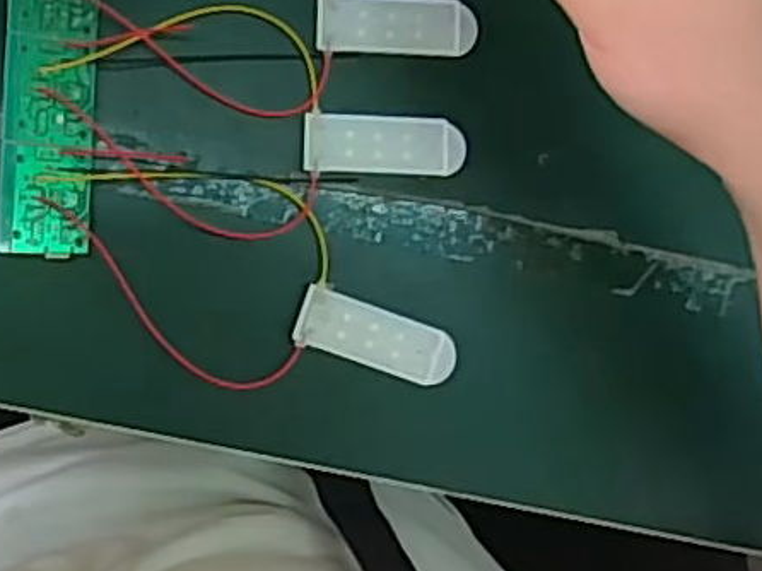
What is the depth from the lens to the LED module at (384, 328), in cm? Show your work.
Edge pixels: (299, 311), (457, 363)
Physical size parallel to the image plane ≈ 5.8 cm
Size in pixels = √((457 − 299)² + (363 − 311)²) = 166 px
Focal length ≈ 980 px
Depth = focal length × physical size / size in pixels = 980 × 5.8 / 166 = 34.2 cm
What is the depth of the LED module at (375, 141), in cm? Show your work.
Edge pixels: (303, 142), (466, 148)
Physical size parallel to the image plane ≈ 5.7 cm
Size in pixels = √((466 − 303)² + (148 − 142)²) = 163 px
Depth = focal length × physical size / size in pixels = 980 × 5.7 / 163 = 34.3 cm
